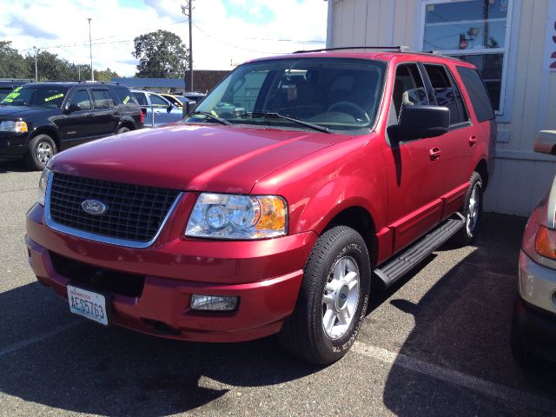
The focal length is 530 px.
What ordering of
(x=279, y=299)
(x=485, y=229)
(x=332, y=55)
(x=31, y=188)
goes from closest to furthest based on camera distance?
(x=279, y=299) < (x=332, y=55) < (x=485, y=229) < (x=31, y=188)

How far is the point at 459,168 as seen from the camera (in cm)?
501

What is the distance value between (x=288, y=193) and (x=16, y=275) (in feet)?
10.2

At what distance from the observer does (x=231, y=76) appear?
4.71 metres

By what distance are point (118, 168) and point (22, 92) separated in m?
10.2

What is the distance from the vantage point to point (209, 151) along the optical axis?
307cm

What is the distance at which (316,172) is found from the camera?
2.95 m

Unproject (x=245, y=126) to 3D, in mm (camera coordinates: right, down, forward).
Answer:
(-231, -583, 3783)

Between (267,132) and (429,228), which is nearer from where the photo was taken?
(267,132)

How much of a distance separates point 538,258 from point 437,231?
2103 millimetres

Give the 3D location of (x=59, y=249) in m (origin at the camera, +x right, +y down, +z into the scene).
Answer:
(-1.25, 0.24, 3.05)

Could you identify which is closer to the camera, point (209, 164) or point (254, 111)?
point (209, 164)

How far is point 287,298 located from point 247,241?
390 mm

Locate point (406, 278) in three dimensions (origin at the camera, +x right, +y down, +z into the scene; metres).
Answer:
(1.17, 0.64, 4.87)

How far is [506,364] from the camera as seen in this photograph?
131 inches

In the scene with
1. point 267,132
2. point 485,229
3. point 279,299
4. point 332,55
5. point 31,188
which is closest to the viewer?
point 279,299

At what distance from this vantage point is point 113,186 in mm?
2900

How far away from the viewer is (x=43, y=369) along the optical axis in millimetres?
3182

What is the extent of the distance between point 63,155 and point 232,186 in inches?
51.6

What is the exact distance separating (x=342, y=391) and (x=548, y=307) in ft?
3.86

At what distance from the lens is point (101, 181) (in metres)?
2.96

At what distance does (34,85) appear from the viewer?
11727 millimetres

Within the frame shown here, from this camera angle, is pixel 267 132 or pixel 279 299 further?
pixel 267 132
